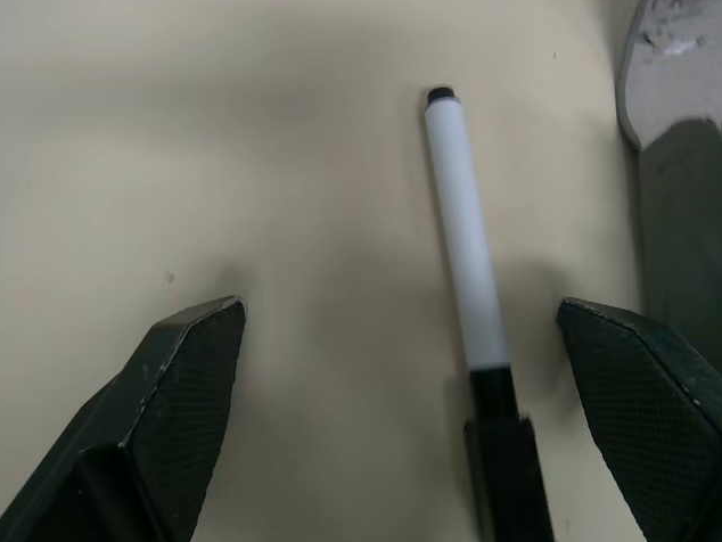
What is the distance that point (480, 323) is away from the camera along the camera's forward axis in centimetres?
9.8

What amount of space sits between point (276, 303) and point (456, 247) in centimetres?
4.3

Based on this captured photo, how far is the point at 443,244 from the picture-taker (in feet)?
0.356

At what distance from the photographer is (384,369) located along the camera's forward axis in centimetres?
10.1

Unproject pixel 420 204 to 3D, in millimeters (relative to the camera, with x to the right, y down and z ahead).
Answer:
(15, -16, 111)

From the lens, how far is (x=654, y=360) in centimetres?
6.8

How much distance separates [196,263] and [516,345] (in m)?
0.076

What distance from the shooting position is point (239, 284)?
0.341 feet

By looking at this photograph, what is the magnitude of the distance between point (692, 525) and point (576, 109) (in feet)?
0.337

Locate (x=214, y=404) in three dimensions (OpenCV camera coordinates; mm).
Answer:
(-26, 24, 79)

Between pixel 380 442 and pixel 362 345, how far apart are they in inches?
0.84

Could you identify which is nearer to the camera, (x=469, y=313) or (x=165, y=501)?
(x=165, y=501)

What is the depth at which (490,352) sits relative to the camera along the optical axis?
96mm

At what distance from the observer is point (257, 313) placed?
102 mm

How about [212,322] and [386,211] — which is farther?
[386,211]

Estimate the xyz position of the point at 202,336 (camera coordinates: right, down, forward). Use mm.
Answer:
(-27, 11, 76)

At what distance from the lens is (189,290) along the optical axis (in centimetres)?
10.3

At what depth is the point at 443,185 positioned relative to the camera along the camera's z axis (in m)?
0.106

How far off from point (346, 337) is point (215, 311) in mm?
32
